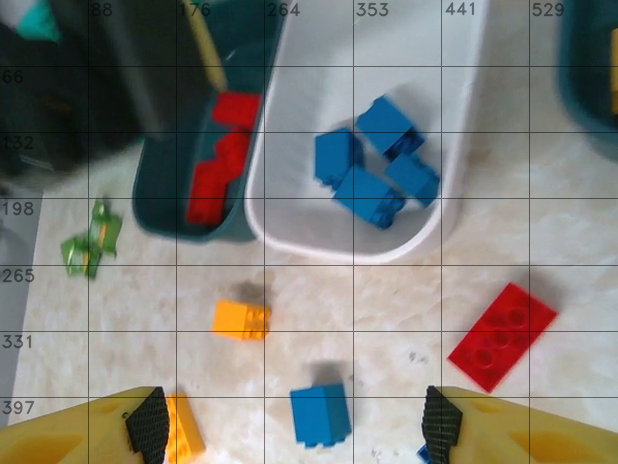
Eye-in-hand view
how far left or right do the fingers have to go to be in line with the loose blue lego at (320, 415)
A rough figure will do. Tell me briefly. 0.02 m to the right to line up with the loose blue lego at (320, 415).
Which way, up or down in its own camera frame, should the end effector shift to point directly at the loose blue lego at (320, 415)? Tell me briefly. Go down to aim at the loose blue lego at (320, 415).
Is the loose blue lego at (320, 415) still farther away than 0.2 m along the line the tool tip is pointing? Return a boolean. False
